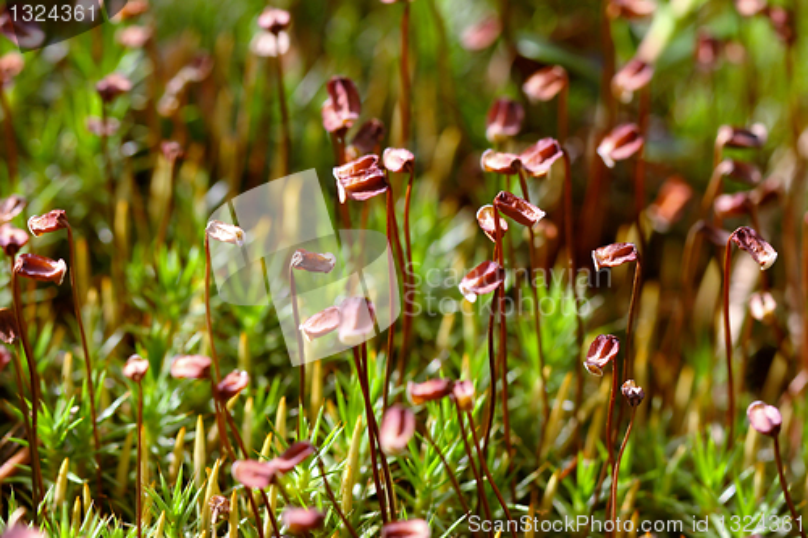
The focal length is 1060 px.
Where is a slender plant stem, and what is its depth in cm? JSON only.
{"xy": [535, 320], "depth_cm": 9.2}
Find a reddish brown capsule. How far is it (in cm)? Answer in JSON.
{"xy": [341, 105], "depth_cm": 9.2}
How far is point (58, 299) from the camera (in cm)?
11.3
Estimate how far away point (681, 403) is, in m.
0.108
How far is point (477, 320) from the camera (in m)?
0.104
